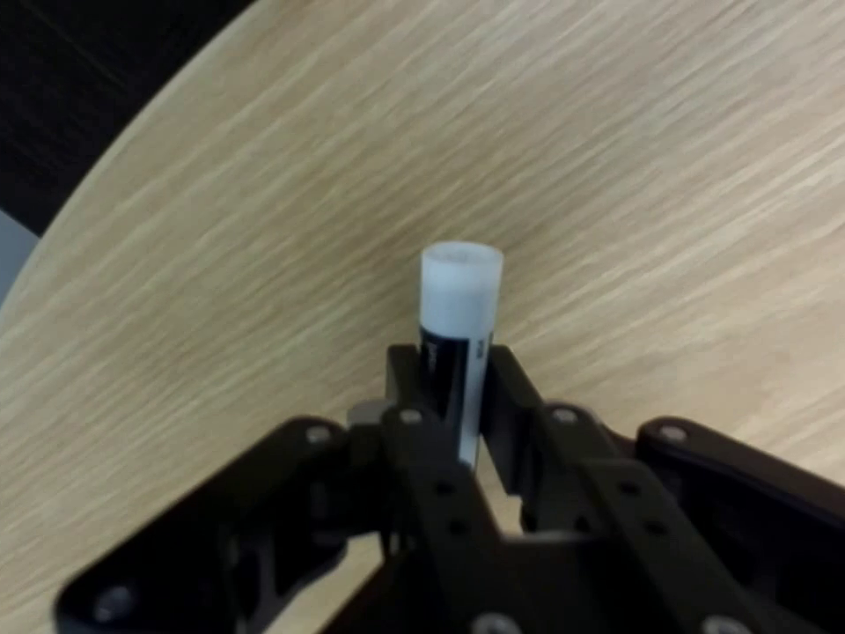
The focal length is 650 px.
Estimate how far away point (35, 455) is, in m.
0.226
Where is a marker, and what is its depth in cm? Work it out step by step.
Pixel: (459, 291)
Opposite edges: (420, 349), (486, 356)
Size in the image = sqrt((486 - 420)^2 + (356 - 349)^2) = 66 px
True size ≈ 1.6 cm
Depth = focal length * true size / size in the image = 650 * 1.6 / 66 = 15.8 cm
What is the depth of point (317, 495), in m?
0.114
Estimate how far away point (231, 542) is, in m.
0.092
